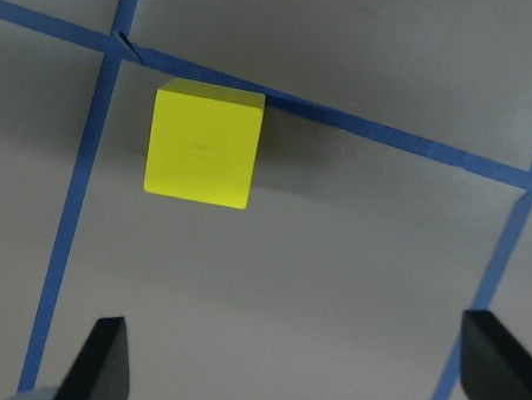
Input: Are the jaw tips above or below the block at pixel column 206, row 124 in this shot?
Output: Below
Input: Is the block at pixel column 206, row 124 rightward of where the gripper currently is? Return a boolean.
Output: False
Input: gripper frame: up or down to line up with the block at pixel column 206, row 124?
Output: Up
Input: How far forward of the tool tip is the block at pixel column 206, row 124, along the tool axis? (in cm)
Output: 8.3 centimeters
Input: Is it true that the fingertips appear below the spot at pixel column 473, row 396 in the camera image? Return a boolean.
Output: False
